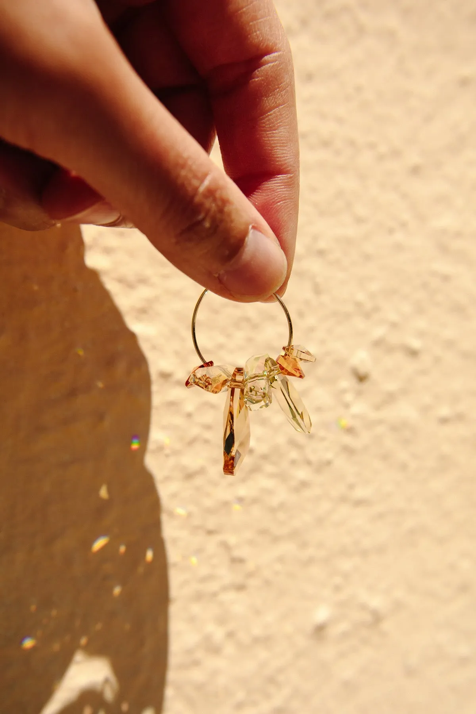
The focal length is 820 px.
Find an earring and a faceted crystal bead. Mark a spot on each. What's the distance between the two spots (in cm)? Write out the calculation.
Earring: pixel (252, 390), depth ≈ 16.1 cm
Faceted crystal bead: pixel (235, 425), depth ≈ 15.6 cm
Gap across the image ≈ 0.7 cm
Depth gap = 16.1 - 15.6 = 0.5 cm
Distance = √(gap across the image² + depth gap²) = √(0.7² + 0.5²) = 0.9 cm
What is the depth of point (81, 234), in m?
0.178
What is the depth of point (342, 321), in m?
0.201
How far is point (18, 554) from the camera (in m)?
0.168
